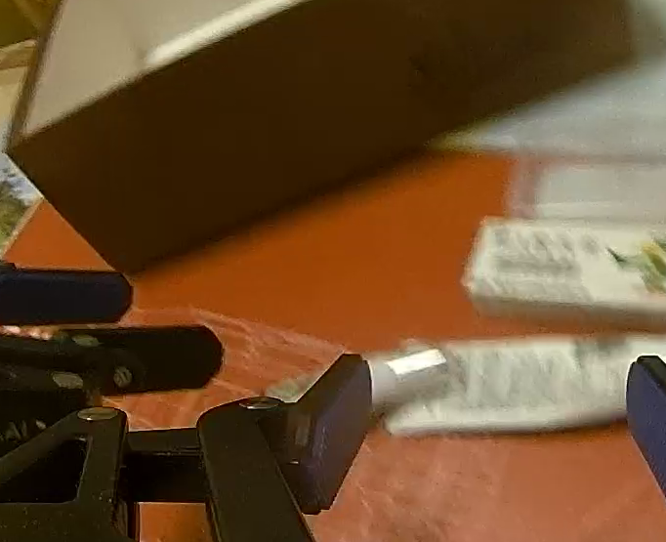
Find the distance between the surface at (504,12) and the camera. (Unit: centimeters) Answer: Approx. 34.1cm.
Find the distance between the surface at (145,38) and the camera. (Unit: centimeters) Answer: Approx. 58.5cm.
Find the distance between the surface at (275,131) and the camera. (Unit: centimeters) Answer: Approx. 38.0cm.
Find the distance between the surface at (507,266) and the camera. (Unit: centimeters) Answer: Approx. 30.9cm.
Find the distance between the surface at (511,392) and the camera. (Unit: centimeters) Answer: Approx. 28.9cm.
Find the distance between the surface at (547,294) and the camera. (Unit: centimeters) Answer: Approx. 29.3cm.
